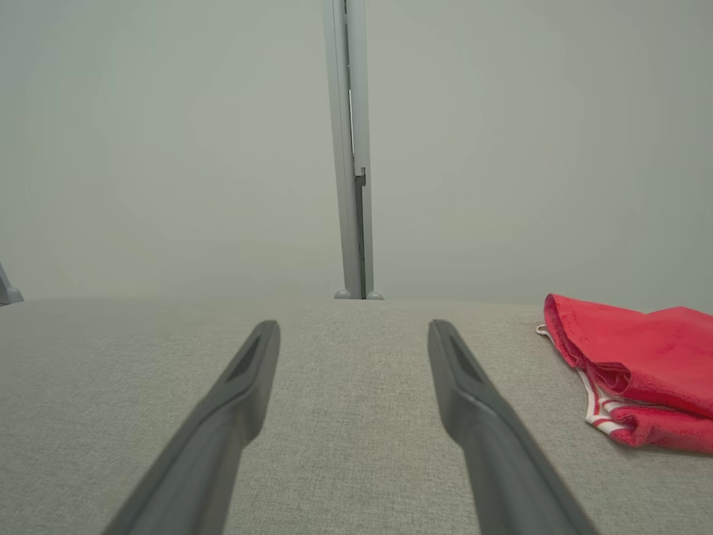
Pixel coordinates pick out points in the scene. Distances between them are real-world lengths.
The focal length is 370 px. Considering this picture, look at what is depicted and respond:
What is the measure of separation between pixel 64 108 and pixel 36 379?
71.9 centimetres

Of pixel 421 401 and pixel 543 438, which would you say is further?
pixel 421 401

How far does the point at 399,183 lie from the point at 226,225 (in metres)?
0.387

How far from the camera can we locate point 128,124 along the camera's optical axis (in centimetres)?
77.2

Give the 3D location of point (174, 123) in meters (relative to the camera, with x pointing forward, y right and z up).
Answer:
(0.757, -0.371, 0.292)

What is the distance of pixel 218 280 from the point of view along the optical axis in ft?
2.836

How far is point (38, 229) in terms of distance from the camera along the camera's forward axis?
903 millimetres

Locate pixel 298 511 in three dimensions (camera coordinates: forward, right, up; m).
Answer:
(0.192, -0.032, -0.136)

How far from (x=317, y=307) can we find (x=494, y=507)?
39.7 centimetres

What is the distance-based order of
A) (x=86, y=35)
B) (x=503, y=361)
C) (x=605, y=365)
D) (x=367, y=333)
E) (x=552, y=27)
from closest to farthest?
(x=605, y=365) → (x=503, y=361) → (x=367, y=333) → (x=552, y=27) → (x=86, y=35)

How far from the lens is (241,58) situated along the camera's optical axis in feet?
2.283

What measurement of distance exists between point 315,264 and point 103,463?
60.3 centimetres

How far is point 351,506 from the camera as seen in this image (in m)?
0.194

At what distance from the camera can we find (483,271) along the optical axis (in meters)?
0.737

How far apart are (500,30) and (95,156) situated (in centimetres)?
84.1

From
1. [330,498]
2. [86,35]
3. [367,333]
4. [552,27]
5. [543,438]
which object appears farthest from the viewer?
[86,35]

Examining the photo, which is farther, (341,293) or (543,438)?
(341,293)

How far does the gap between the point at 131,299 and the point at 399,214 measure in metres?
0.488

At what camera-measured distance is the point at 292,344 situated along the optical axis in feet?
1.181

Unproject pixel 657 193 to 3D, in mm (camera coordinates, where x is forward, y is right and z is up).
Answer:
(634, 512, 125)

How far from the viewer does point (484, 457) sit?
68 millimetres

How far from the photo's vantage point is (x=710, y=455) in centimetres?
22.1

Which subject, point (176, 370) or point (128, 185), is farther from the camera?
point (128, 185)
